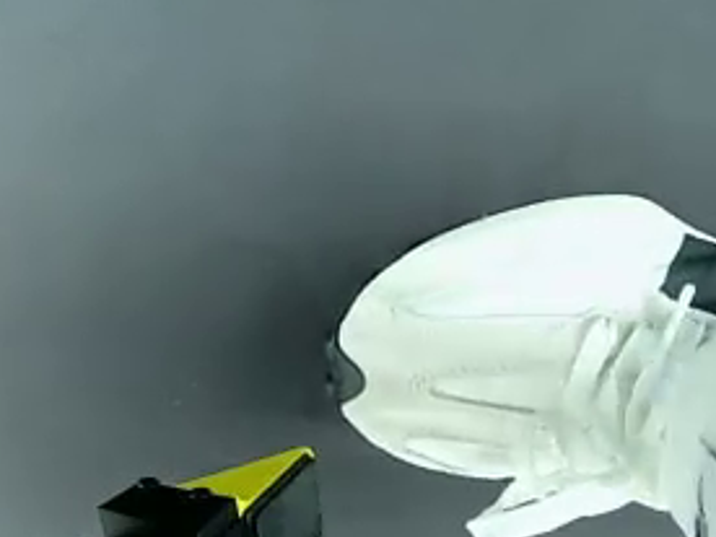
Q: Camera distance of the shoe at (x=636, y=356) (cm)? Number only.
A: 14.8
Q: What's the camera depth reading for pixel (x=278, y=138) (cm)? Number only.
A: 21.9
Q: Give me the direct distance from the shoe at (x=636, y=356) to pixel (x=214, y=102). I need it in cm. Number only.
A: 18.7
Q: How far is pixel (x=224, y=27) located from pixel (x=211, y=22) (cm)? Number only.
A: 0.7
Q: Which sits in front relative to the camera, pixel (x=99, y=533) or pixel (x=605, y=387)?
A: pixel (x=605, y=387)
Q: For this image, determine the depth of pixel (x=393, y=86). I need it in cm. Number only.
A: 21.3
